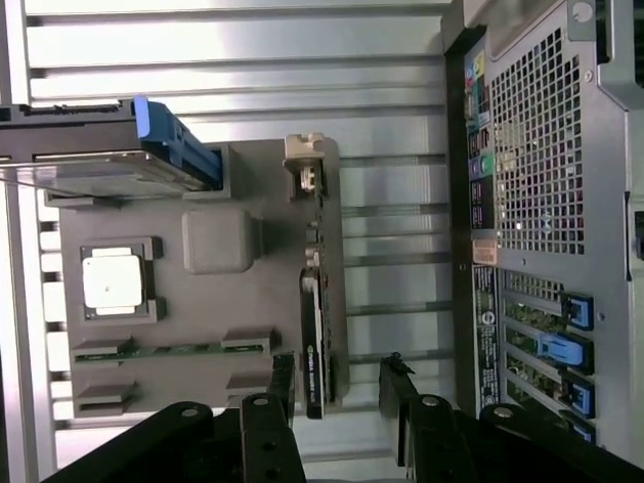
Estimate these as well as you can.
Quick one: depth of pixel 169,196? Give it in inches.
12.0 inches

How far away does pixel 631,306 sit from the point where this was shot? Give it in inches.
6.2 inches

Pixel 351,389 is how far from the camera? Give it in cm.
32.7 centimetres

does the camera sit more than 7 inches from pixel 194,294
yes

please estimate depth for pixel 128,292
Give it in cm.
29.4 centimetres

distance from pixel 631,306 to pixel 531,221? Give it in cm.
7.6 centimetres

